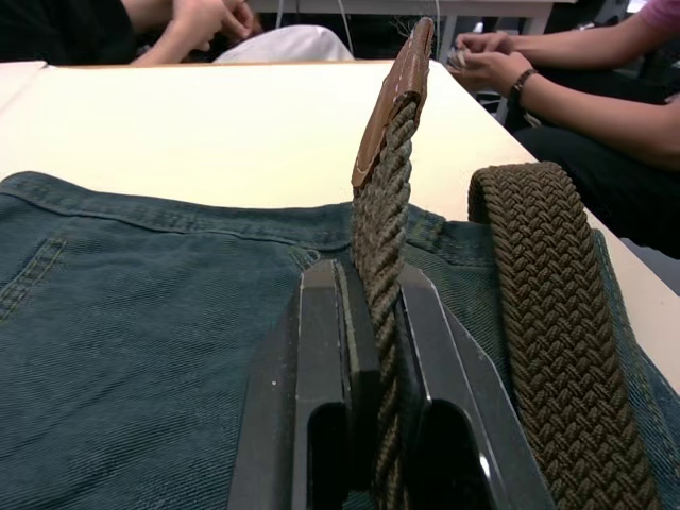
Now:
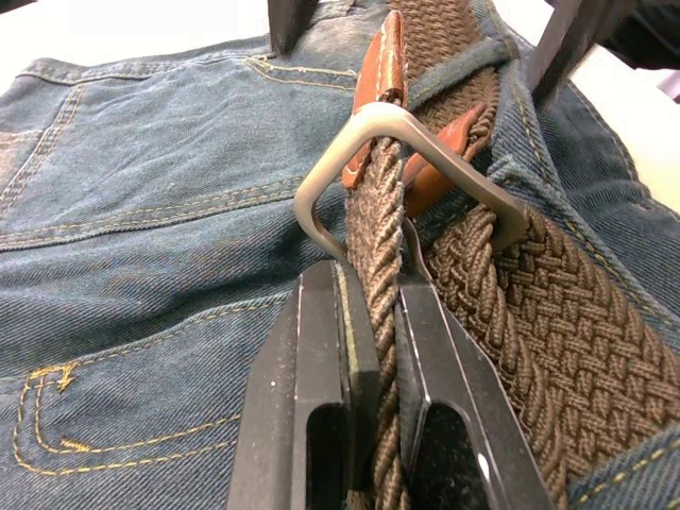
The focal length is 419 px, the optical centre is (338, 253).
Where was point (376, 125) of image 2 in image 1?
moved
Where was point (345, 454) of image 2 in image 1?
on the gripper
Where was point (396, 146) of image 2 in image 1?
moved
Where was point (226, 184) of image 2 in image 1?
hidden
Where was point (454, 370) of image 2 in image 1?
on the gripper
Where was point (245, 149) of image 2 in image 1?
hidden
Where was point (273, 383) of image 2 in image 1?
on the gripper
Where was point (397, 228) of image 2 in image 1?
moved
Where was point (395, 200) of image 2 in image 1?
moved
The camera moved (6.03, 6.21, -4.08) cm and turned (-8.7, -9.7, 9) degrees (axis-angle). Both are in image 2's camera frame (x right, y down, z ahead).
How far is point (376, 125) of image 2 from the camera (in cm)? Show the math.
In image 1: it moved, so can't triangulate
Depth by eye: about 8.1 cm
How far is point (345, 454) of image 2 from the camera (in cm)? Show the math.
In image 1: it moves with the camera, so can't triangulate
Depth by eye: about 6.0 cm
